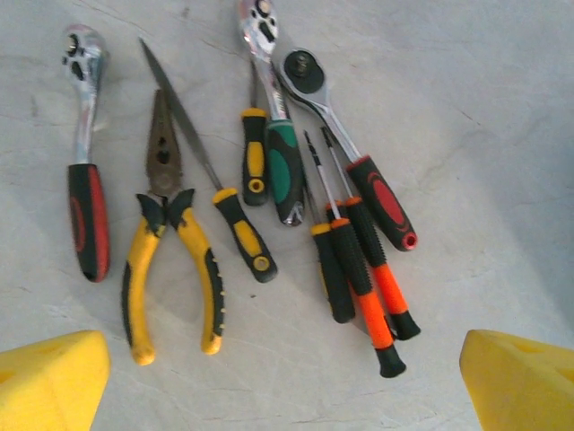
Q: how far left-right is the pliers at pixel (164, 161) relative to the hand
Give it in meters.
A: That's 0.071 m left.
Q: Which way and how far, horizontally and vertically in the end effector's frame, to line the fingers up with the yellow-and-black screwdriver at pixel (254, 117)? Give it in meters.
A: You'd move 0.018 m left and 0.032 m up.
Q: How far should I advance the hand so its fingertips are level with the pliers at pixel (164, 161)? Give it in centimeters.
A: 13.8 cm along the approach axis.
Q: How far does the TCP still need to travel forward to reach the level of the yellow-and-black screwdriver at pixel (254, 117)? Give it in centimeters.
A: 15.7 cm along the approach axis.
